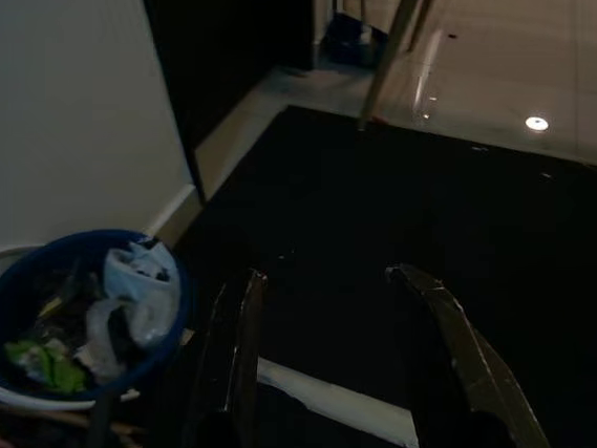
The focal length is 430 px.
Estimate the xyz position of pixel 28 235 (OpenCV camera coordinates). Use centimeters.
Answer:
(-44.7, 1.9, 71.1)

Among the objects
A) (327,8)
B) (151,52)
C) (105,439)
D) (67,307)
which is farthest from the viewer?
(327,8)

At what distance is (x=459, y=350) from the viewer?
0.075 m

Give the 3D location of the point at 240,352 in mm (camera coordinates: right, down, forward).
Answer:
(-10, 23, 78)

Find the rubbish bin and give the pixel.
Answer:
[20, 291]

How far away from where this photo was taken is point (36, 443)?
0.521 metres

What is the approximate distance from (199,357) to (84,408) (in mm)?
573

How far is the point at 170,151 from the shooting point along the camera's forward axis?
1.015m

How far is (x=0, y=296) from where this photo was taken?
0.644m

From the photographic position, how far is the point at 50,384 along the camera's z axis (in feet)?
1.830

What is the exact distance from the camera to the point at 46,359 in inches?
22.75

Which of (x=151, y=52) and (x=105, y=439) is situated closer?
(x=105, y=439)

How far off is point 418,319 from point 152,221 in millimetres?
1009

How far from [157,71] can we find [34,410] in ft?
2.158

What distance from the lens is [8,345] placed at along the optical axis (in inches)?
23.75

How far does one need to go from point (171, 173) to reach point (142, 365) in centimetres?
55.6

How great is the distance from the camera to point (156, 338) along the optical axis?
2.143 feet

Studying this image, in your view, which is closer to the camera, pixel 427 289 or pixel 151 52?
pixel 427 289
